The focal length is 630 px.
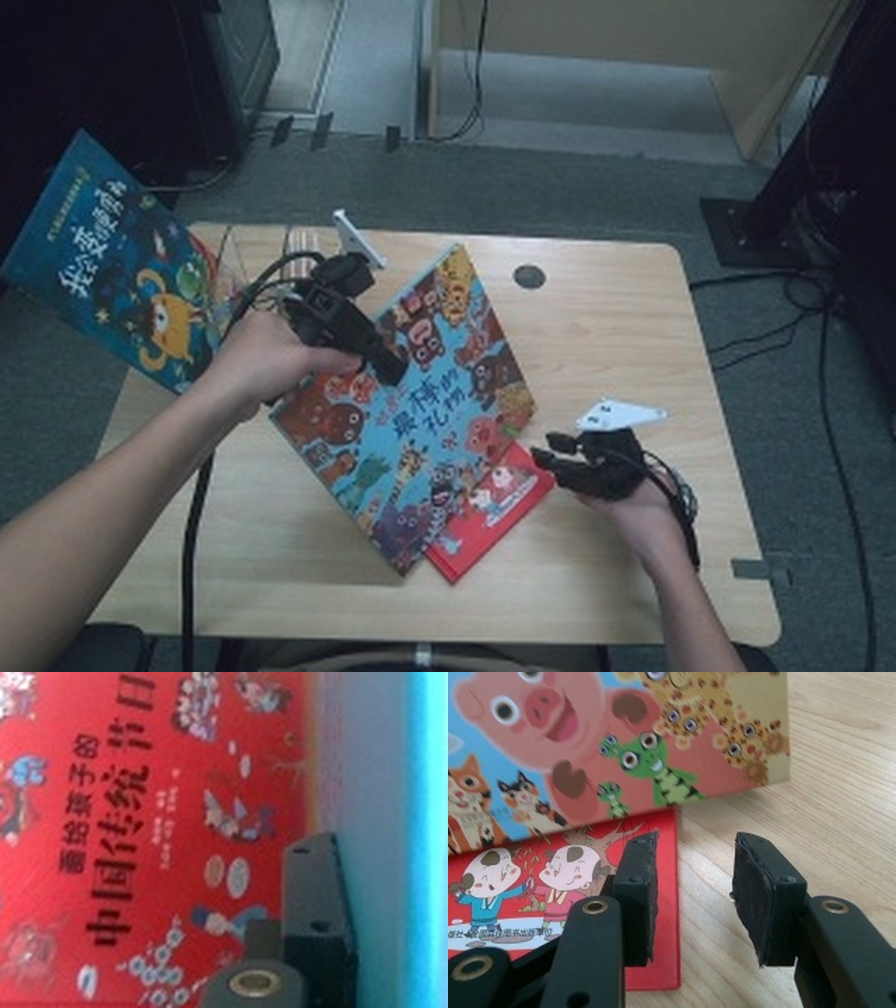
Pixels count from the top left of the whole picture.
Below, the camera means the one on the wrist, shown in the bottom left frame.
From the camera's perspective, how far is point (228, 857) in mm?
281

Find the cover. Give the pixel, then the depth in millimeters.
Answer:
(446, 880), 53 millimeters

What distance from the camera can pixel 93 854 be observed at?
25.7 cm

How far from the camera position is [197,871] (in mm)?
275

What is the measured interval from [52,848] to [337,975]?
188mm

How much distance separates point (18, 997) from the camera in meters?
0.244

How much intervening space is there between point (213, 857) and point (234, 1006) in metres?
0.206

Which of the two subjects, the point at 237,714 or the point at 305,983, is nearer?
the point at 305,983

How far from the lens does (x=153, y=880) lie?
267 mm

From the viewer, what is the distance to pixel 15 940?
24.5cm

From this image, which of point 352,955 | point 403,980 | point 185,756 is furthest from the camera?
point 185,756

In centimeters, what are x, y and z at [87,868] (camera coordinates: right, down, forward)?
(-5.3, 1.2, 25.6)

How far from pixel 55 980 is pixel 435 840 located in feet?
0.722

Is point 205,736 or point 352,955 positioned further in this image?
point 205,736

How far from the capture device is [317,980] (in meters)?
0.082

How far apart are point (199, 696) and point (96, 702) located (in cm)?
4.4

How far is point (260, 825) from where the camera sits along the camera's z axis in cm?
28.8

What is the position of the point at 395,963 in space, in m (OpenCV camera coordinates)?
(0.017, 0.012, 0.059)

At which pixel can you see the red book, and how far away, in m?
(55,805), 0.252 m
